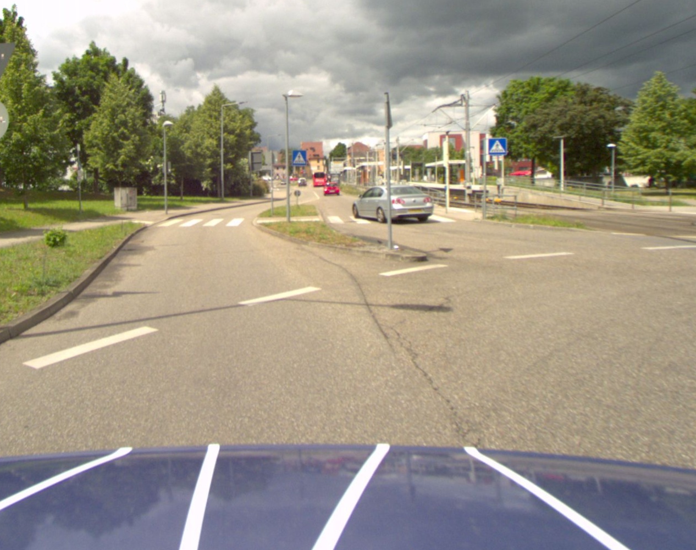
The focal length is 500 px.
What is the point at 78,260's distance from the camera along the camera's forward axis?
32.9 ft

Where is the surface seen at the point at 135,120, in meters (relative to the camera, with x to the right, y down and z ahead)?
(-12.72, -9.14, 27.24)

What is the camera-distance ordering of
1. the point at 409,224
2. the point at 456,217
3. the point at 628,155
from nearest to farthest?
the point at 409,224 < the point at 456,217 < the point at 628,155

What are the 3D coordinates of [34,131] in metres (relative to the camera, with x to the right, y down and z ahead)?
(-13.00, -5.83, 17.86)

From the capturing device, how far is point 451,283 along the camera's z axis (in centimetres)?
898

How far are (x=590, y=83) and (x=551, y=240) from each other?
42845mm

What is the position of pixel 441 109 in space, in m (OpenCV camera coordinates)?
(6.50, -12.25, 38.54)

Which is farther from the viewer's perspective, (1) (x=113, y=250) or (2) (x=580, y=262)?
(1) (x=113, y=250)

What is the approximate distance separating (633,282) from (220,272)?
6878mm

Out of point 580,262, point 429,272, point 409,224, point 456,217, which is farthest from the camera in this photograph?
point 456,217

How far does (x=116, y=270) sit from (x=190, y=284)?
8.21 ft

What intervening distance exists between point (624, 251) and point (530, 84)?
56405mm

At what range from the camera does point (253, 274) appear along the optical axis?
966 cm

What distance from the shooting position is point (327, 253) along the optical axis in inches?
489

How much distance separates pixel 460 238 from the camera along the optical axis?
15.9m

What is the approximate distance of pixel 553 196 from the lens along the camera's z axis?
36.3 meters

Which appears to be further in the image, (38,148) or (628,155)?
(628,155)

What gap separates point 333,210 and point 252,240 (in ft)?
44.9

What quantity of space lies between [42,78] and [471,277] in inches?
784

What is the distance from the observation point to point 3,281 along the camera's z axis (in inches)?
287

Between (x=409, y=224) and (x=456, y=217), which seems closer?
(x=409, y=224)

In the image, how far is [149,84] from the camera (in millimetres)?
32685

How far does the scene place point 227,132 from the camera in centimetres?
4161
